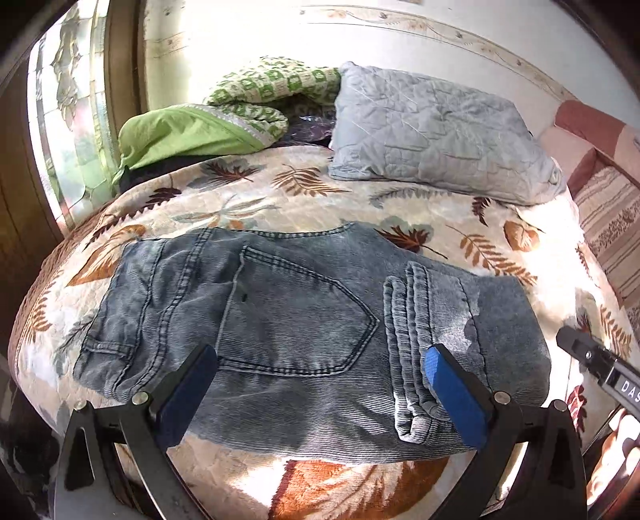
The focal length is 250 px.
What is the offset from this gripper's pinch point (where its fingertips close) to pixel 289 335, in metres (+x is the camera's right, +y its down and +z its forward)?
(-0.022, 0.011, 0.054)

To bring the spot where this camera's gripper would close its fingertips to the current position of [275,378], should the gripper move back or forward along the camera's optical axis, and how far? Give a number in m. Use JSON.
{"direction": "forward", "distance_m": 0.028}

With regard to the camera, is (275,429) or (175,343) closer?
(275,429)

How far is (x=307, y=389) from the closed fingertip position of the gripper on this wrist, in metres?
0.051

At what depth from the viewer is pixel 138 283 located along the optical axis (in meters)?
0.185

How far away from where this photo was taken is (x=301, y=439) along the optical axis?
11.7cm

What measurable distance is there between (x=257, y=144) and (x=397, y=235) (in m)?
0.396

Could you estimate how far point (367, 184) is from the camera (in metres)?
0.479

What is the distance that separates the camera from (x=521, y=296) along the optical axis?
0.713 ft

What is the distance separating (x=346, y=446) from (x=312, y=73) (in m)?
0.727

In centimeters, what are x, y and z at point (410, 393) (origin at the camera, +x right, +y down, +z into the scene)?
(6.6, 8.4, 15.3)

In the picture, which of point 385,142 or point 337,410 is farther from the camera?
point 385,142

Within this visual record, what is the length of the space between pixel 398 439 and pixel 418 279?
152mm

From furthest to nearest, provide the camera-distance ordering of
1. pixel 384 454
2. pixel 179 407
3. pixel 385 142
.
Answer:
pixel 385 142 → pixel 384 454 → pixel 179 407

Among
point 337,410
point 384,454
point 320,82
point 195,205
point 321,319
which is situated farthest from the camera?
point 320,82

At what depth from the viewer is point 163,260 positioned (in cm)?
19.8

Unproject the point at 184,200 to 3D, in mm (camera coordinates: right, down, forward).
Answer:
(-254, -142, 399)

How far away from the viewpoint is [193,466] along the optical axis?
4.74 inches

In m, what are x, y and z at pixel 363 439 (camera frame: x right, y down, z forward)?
(0.027, 0.098, 0.121)

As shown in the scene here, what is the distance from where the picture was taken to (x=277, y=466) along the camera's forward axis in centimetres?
13.0

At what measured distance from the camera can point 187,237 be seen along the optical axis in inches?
8.62

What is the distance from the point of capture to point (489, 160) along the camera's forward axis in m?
0.410

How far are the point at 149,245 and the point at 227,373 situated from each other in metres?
0.164

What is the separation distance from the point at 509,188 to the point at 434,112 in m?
0.257

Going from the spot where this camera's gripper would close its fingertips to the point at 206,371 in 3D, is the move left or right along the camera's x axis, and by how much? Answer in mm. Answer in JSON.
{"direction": "left", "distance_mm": 49}

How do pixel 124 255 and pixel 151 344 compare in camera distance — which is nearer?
pixel 151 344

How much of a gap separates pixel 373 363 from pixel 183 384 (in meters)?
0.139
